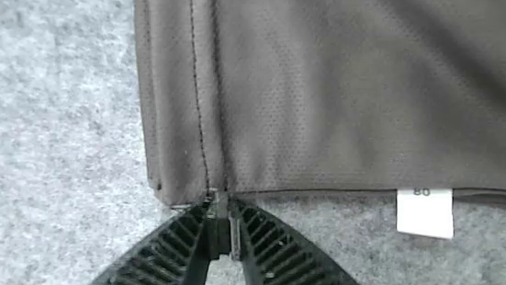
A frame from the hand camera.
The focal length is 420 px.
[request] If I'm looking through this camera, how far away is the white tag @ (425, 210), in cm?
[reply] around 13.0 cm
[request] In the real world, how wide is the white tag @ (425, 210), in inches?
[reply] around 0.7 in
